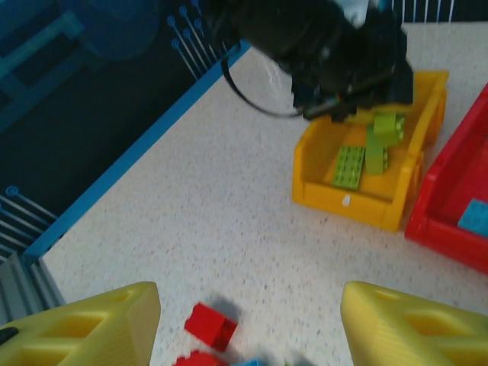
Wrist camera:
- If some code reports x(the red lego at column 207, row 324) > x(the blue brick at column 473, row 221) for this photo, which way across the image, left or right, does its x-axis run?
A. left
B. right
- A
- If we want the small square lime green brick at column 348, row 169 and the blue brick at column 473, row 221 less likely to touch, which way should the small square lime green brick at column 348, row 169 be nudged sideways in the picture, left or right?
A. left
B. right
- A
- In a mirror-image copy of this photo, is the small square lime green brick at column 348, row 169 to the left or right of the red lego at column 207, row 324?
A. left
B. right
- A
